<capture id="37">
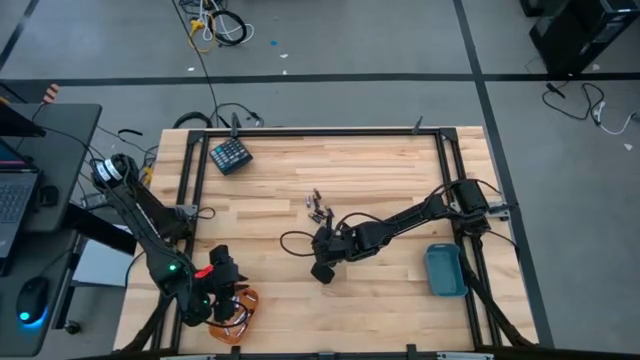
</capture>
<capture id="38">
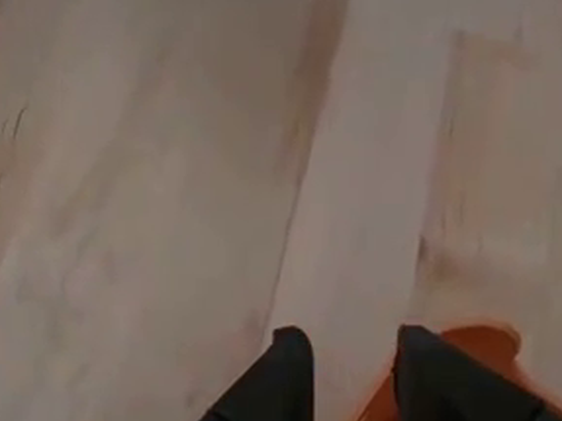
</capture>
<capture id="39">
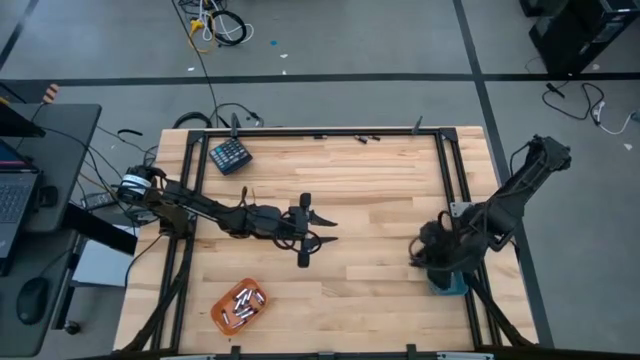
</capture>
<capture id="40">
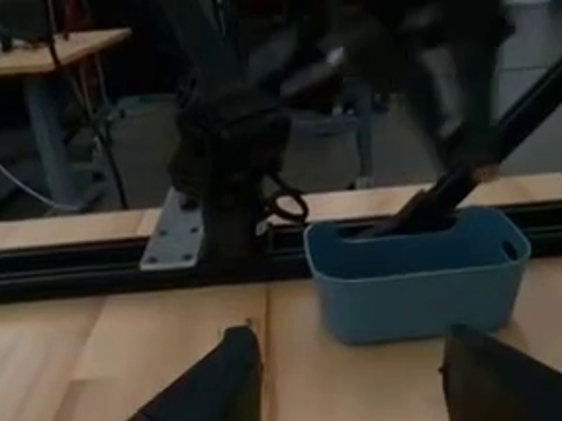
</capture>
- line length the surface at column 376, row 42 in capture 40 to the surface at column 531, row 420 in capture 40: 0.26 meters.
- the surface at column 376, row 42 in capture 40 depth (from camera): 0.30 meters.
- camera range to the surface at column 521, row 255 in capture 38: 0.23 meters.
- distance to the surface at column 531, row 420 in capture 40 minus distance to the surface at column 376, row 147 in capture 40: -3.12 meters.
